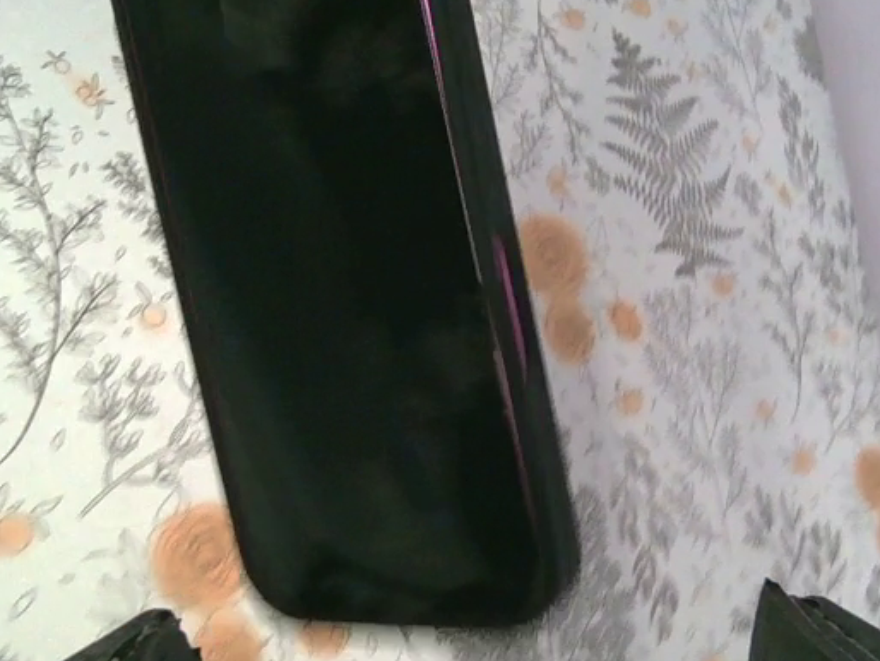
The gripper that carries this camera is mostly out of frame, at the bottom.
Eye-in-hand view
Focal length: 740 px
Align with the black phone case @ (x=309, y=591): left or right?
left
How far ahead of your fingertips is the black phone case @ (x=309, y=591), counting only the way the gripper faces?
0.038 m
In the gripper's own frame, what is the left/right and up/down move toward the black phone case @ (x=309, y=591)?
left 0.035 m, then down 0.025 m
